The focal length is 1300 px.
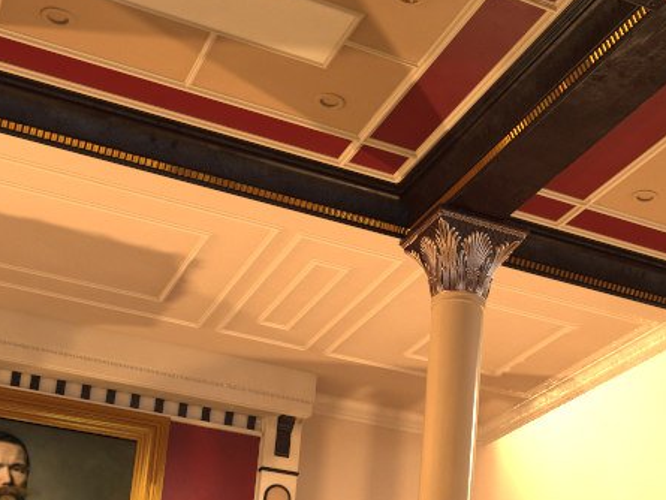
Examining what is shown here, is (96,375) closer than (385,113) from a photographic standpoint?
No

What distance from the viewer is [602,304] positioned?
10.9 metres

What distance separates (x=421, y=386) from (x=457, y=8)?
643 centimetres

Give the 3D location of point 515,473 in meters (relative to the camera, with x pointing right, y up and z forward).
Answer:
(2.02, -2.43, 14.23)

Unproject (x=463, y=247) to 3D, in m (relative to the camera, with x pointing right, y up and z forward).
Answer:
(0.85, 0.02, 8.74)

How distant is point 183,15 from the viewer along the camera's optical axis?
772cm

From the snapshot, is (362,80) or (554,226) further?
(554,226)

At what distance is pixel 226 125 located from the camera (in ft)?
28.6

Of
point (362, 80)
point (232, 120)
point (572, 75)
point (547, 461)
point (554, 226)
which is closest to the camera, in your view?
point (572, 75)

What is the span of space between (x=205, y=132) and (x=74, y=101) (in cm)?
80

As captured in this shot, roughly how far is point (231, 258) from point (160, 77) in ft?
9.03

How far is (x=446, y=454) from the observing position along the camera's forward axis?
8.22 m

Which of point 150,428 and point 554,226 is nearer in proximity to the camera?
point 554,226

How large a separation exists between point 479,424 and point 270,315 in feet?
11.2

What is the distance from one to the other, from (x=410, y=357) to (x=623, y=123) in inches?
185

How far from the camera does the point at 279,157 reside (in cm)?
893

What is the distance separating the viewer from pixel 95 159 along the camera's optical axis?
9575 millimetres

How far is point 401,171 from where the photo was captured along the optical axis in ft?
29.5

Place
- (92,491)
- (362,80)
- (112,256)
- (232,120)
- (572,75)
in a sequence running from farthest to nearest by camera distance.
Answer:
(92,491)
(112,256)
(232,120)
(362,80)
(572,75)

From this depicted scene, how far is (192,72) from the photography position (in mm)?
8204

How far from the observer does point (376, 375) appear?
13014 mm

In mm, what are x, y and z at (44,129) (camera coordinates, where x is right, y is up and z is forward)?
(-1734, 682, 8549)

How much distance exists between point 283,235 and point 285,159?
150 centimetres
